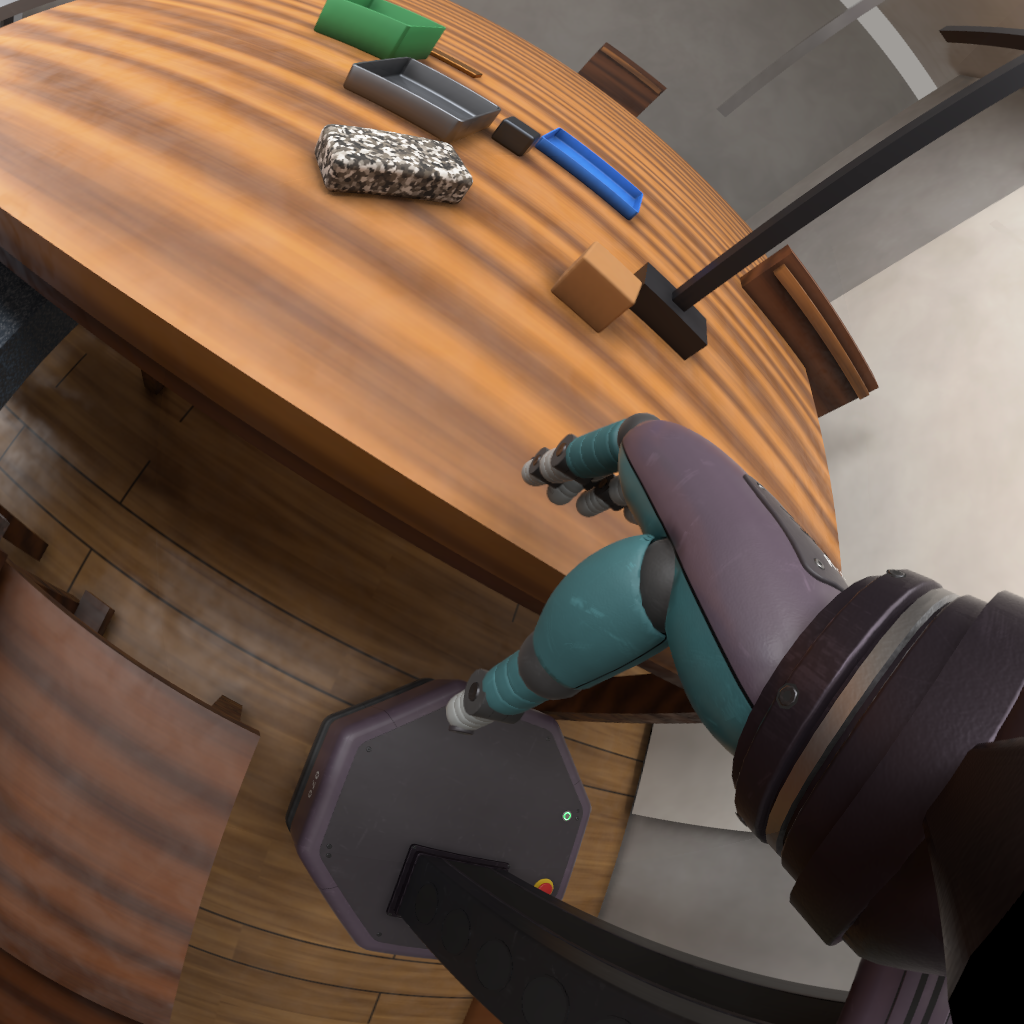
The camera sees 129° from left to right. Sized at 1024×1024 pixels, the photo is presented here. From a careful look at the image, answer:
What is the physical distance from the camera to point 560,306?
371mm

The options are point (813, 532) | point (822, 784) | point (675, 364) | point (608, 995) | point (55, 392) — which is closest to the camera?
point (822, 784)

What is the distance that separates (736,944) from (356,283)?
128.6 cm

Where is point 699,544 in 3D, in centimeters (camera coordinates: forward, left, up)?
(8.7, -3.8, -0.7)

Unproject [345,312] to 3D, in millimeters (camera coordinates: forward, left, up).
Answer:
(248, 103, 123)

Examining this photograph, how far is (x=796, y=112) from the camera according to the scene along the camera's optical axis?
87.34 inches

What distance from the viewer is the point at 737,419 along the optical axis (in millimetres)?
505

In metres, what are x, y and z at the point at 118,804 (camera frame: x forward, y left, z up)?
(0.237, 0.356, -0.265)

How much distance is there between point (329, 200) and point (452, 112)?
12.46 inches

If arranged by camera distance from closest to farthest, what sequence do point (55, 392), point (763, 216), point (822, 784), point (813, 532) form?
point (822, 784) < point (813, 532) < point (55, 392) < point (763, 216)

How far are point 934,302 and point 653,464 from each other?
1646mm

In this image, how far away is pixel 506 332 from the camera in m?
0.320

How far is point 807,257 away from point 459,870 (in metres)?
2.603

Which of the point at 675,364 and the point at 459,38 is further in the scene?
the point at 459,38

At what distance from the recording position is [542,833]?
2.189 feet

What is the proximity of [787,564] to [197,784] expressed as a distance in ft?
1.535

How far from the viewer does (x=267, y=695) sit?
729mm

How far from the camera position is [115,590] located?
2.026 feet

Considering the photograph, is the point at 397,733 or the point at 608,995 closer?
the point at 608,995

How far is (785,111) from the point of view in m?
2.258

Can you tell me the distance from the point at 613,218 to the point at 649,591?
2.034 ft

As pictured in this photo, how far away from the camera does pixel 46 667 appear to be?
240 mm

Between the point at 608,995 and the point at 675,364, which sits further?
the point at 675,364
